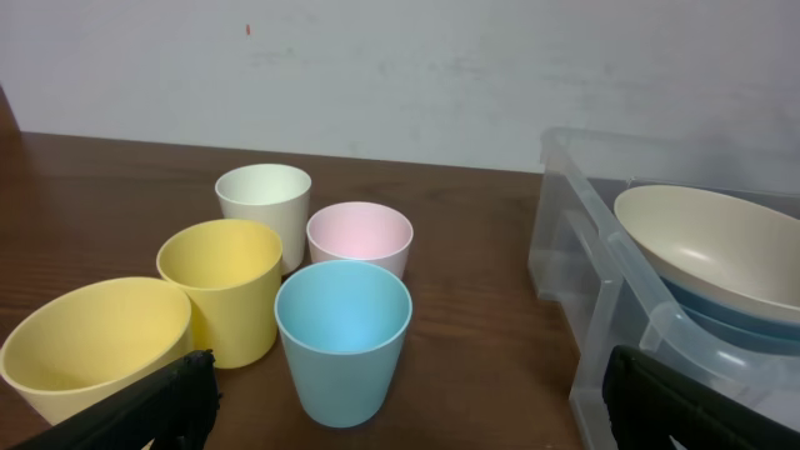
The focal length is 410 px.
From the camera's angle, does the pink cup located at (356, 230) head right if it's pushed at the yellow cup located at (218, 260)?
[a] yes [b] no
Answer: b
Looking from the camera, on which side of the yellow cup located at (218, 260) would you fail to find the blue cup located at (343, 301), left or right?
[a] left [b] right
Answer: a
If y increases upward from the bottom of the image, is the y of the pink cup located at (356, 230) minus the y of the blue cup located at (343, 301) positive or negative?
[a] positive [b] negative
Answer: a
